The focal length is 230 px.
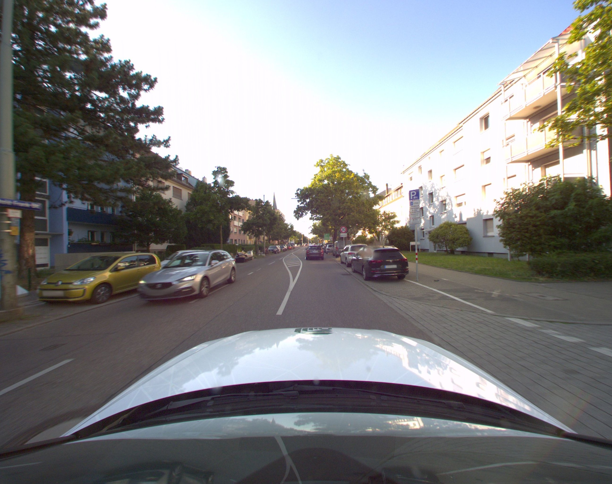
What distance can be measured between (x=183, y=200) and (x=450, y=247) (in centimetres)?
3371

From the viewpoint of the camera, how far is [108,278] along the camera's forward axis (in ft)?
23.8

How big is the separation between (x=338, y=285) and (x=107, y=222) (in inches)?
897

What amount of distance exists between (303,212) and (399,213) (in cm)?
1757

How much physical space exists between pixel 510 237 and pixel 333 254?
19.7m

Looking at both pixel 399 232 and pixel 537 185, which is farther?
pixel 399 232

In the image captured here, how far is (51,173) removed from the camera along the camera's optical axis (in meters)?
7.76

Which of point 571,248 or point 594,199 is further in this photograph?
point 571,248

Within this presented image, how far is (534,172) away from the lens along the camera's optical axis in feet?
46.9

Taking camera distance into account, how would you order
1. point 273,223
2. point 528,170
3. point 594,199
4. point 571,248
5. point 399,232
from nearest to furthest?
point 594,199, point 571,248, point 528,170, point 399,232, point 273,223

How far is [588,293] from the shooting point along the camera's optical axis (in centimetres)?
616

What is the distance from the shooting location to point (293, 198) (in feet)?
112

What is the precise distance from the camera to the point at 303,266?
1535 centimetres

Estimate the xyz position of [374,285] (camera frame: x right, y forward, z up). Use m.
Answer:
(2.33, 8.36, -1.63)

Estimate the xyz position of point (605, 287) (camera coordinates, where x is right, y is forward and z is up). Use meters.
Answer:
(8.74, 6.78, -1.36)

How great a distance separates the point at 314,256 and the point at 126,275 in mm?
14714

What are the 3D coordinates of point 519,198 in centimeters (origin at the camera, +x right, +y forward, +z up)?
(974, 1067, 195)

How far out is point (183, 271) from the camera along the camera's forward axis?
7209mm

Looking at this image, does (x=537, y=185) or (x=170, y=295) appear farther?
(x=537, y=185)

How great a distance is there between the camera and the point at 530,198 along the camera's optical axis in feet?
31.9

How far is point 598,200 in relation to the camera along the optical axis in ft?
30.0

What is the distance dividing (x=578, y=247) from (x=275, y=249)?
116ft

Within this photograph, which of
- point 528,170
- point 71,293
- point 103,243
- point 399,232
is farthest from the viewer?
point 399,232
